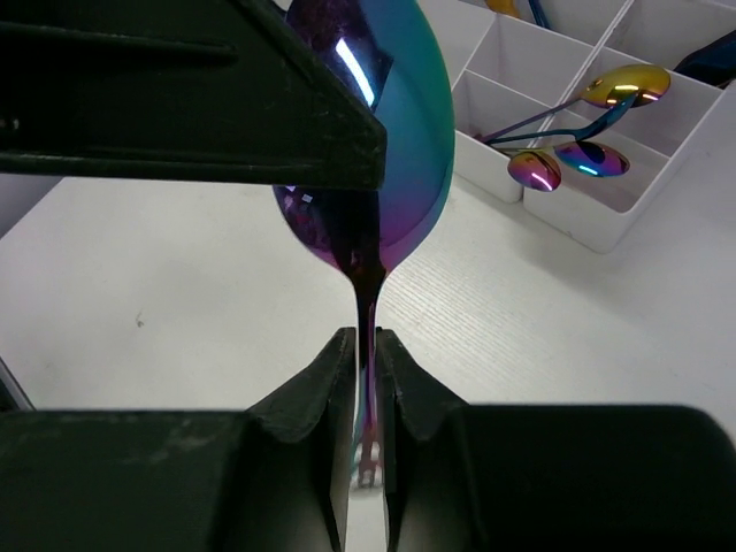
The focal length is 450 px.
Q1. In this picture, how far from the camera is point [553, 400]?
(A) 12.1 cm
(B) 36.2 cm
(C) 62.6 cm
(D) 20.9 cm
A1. B

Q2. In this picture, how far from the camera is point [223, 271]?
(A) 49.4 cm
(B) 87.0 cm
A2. A

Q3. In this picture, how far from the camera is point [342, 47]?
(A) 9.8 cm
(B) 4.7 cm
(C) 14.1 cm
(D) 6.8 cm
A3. A

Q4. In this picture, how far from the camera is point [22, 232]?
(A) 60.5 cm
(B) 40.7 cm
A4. A

